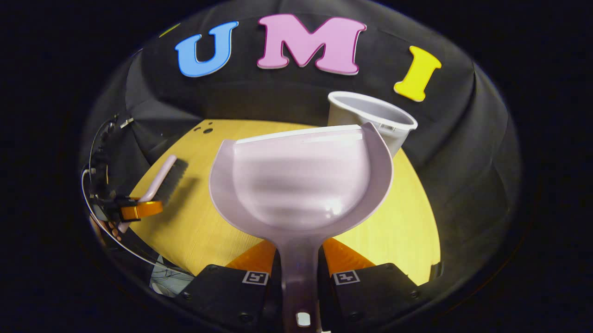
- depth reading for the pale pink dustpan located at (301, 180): 6.7 inches
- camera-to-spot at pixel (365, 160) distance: 6.5 inches
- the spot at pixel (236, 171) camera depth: 7.3 inches
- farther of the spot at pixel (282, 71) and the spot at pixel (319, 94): the spot at pixel (319, 94)
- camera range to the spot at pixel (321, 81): 17.3 inches
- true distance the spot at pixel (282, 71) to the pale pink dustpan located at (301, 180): 19.3 inches
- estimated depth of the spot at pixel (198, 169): 18.4 inches
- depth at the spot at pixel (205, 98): 20.9 inches
